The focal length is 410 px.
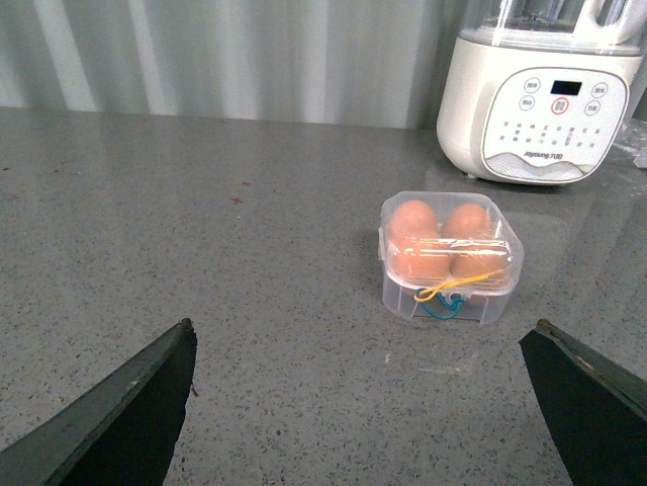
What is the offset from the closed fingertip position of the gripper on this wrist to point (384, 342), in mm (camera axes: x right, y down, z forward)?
(35, 45, 184)

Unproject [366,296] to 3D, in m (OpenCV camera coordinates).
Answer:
(0.035, 0.038, 0.328)

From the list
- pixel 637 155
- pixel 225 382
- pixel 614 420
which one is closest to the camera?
pixel 614 420

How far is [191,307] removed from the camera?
0.308 m

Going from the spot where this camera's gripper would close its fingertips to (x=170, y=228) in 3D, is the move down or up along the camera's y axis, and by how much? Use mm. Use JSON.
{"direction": "up", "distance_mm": 42}

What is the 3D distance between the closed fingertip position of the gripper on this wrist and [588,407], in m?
0.050

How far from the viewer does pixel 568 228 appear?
1.468ft

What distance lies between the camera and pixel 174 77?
0.721m

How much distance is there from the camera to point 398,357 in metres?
0.275

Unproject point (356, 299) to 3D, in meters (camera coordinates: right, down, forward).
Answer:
(0.027, 0.040, 0.325)

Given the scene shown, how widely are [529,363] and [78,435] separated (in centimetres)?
9.6

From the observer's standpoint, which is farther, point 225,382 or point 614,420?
point 225,382

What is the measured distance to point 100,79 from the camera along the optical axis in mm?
726

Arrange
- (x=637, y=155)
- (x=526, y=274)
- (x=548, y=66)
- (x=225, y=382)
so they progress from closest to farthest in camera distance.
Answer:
1. (x=225, y=382)
2. (x=526, y=274)
3. (x=548, y=66)
4. (x=637, y=155)

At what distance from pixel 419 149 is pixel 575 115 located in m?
0.237

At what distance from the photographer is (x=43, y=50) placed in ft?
2.308

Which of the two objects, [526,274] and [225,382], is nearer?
[225,382]

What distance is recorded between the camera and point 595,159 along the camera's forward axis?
486 millimetres

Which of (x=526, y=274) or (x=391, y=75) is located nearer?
(x=526, y=274)

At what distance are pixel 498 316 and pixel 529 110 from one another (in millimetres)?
282

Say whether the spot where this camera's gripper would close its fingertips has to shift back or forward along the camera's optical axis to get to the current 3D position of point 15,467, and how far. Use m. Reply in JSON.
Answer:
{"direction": "back", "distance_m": 0.045}

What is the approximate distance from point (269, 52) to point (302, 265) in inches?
19.42

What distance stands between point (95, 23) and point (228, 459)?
2.477ft

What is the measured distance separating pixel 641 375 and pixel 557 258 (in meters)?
0.144

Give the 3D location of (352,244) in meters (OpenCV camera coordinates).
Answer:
(0.029, -0.004, 0.393)

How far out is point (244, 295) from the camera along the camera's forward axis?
322 mm

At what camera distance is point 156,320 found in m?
0.294
